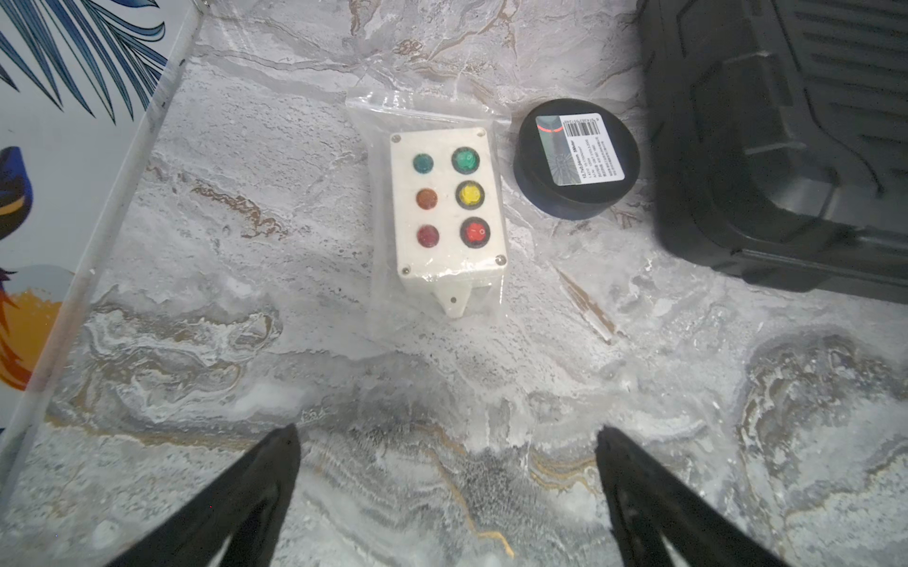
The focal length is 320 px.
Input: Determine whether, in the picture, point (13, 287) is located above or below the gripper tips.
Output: above
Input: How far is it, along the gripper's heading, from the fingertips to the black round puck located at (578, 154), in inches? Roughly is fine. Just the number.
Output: 6
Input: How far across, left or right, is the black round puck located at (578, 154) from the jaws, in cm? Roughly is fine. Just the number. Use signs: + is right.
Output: 9
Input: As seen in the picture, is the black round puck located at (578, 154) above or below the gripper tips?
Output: above
